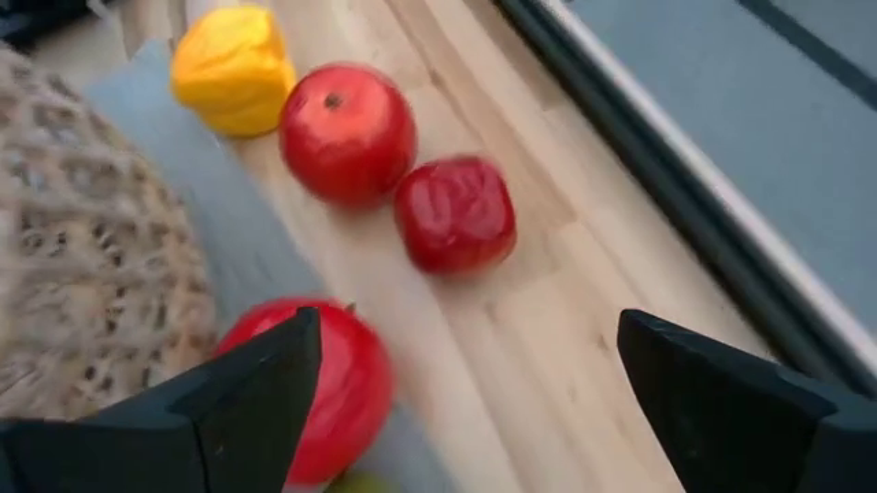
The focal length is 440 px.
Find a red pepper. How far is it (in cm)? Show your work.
Location: (455, 212)
Opposite edges: (436, 161), (475, 270)
Apparent size = sqrt((475 - 436)^2 + (270 - 161)^2) = 116 px
Physical size: about 5.8 cm
Distance = focal length * physical size / apparent size = 440 * 5.8 / 116 = 22.0 cm
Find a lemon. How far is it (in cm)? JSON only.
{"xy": [235, 69], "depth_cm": 27.8}
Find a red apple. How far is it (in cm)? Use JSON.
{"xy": [347, 133], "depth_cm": 22.6}
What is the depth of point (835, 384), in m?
0.180
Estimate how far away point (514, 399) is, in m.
0.215
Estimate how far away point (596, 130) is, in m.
0.264
